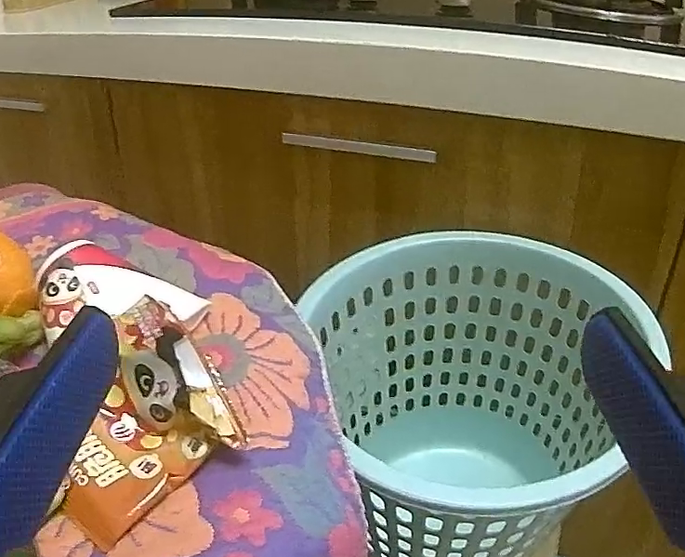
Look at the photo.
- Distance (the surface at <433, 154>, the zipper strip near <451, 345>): not in frame
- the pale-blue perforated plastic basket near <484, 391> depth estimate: 56cm
